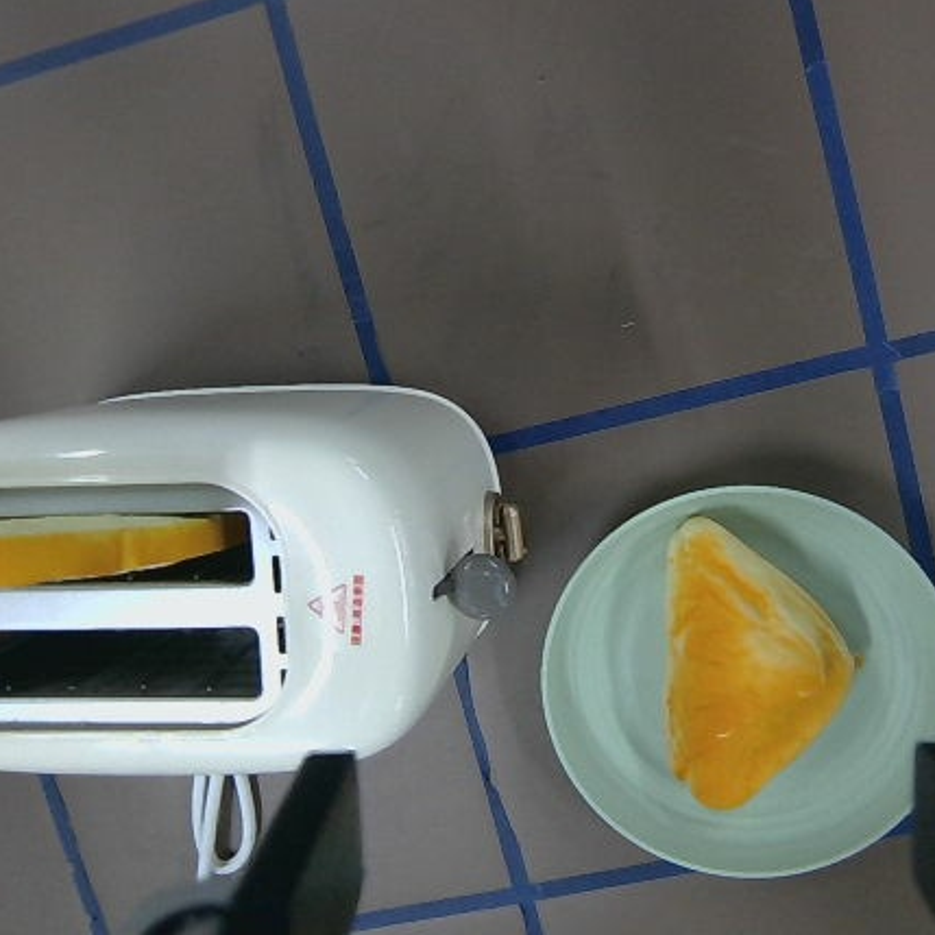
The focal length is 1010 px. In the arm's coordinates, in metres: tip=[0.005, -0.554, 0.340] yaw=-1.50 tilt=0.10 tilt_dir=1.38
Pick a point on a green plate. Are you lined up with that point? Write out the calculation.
Green plate: pixel (835, 803)
Where the gripper would land: (650, 469)
Error right in the image ≈ 0.090 m
Error up in the image ≈ -0.171 m
Image right, in the arm's axes = (cos(yaw), sin(yaw)) = (cos(-1.50), sin(-1.50)) = (0.071, -0.997)
Image up, in the arm's axes = (-sin(yaw), cos(yaw)) = (0.997, 0.071)
Move = error right * image right + error up * image up = 0.090 * (0.071, -0.997) + (-0.171) * (0.997, 0.071) = (-0.164, -0.102) m
New position = tip + move = (0.005, -0.554) + (-0.164, -0.102) = (-0.159, -0.656) m
Distance to move = sqrt((-0.164)^2 + (-0.102)^2) = 0.193 m
Lined up (within 0.02 m)? 0.193 >= 0.02, so no
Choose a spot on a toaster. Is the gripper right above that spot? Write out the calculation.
Toaster: pixel (286, 646)
Where the gripper would land: (650, 469)
Error right in the image ≈ -0.125 m
Error up in the image ≈ -0.038 m
Image right, in the arm's axes = (cos(yaw), sin(yaw)) = (cos(-1.50), sin(-1.50)) = (0.071, -0.997)
Image up, in the arm's axes = (-sin(yaw), cos(yaw)) = (0.997, 0.071)
Move = error right * image right + error up * image up = -0.125 * (0.071, -0.997) + (-0.038) * (0.997, 0.071) = (-0.047, 0.122) m
New position = tip + move = (0.005, -0.554) + (-0.047, 0.122) = (-0.042, -0.432) m
Distance to move = sqrt((-0.047)^2 + 0.122^2) = 0.131 m
Lined up (within 0.02 m)? 0.131 >= 0.02, so no
